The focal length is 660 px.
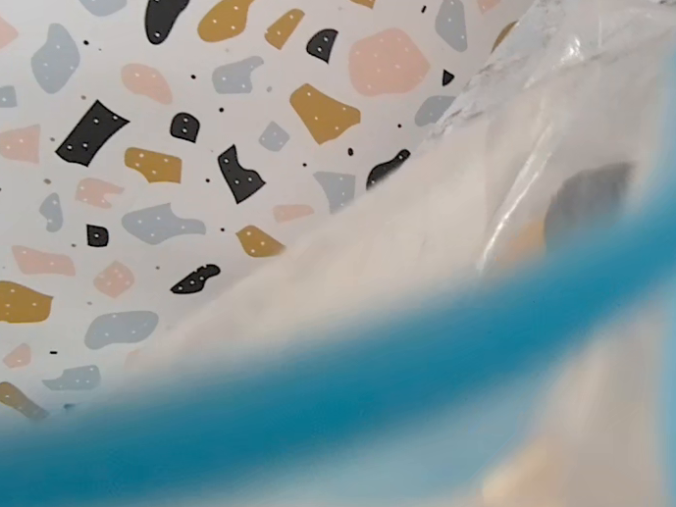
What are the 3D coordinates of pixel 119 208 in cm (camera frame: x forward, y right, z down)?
(58.0, -16.1, -3.3)

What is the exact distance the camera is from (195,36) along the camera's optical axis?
1.704 ft

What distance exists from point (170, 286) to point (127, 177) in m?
0.098

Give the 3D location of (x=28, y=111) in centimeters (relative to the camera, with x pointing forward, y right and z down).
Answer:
(54.1, -20.8, -9.5)

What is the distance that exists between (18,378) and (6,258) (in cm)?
11.1

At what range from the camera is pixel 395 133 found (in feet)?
1.840

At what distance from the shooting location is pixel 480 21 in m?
0.520

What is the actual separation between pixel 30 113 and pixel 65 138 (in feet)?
0.083

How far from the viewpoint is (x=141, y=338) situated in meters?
0.641

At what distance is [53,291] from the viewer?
0.613 m

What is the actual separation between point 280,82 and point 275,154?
0.056 m

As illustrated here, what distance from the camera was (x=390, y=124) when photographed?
1.827 ft

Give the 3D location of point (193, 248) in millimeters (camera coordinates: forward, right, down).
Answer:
(601, -111, -4)

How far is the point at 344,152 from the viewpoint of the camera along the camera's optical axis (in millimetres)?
567

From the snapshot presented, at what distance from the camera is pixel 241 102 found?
544 mm

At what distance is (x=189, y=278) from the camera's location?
2.019ft
